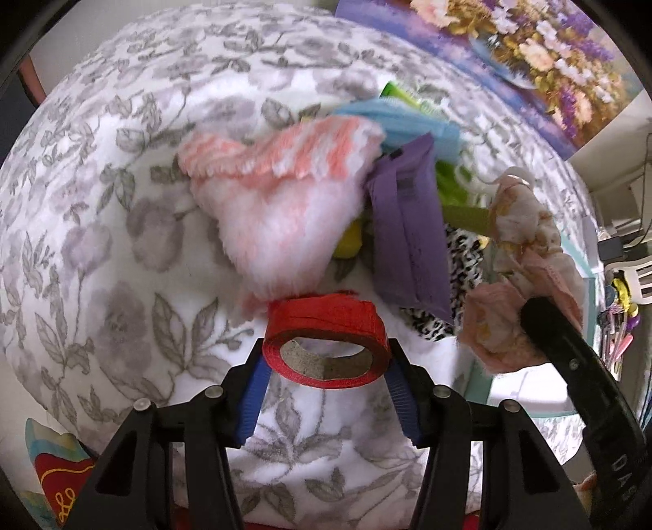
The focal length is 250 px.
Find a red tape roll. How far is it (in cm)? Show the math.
Position in the image: (340, 317)
Edges: (262, 350), (385, 335)
Size in the image = sqrt((385 - 262)^2 + (350 - 335)^2) = 124 px
Actual size: about 5.0 cm
Distance from the camera = focal length * actual size / size in the image = 250 * 5.0 / 124 = 10.1 cm
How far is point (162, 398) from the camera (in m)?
0.13
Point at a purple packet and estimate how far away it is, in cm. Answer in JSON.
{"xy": [410, 251], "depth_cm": 13.1}
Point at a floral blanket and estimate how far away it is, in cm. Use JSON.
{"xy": [121, 284], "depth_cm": 14.0}
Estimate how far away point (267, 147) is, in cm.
12.6
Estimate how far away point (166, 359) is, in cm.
14.0
